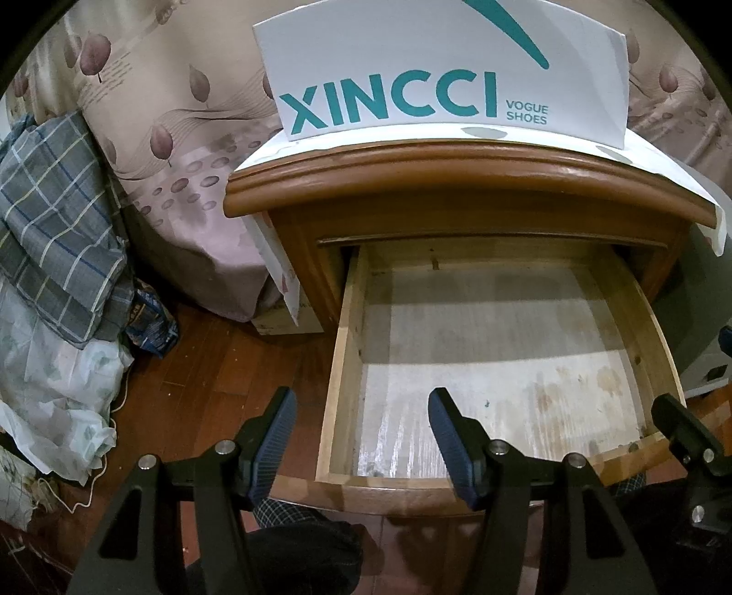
**What depth does the camera see the pulled-out drawer at (343,366) at, in millimeters? Format: JSON**
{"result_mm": 237}

**What depth does the camera see the surface at (132,356) at, in millimeters? Format: JSON**
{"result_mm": 696}

**What depth does the camera see the surface at (337,314) at, in millimeters? Format: JSON**
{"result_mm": 308}

**What depth does the camera see the surface at (574,242) at, in millimeters? Format: JSON**
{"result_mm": 304}

**What depth does the camera see the surface at (426,354) at, in millimeters? Format: JSON**
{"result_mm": 300}

**What depth does the camera see the surface at (554,365) at, in millimeters? Format: JSON**
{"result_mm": 256}

**For this image, determine the depth of the surface at (245,331). (Unit: millimeters) Format: JSON**
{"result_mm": 733}

**Measure the straight-line distance from the pulled-out drawer at (343,366) to the surface at (132,356). (Unit: millimeters) Format: JSON**
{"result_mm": 881}

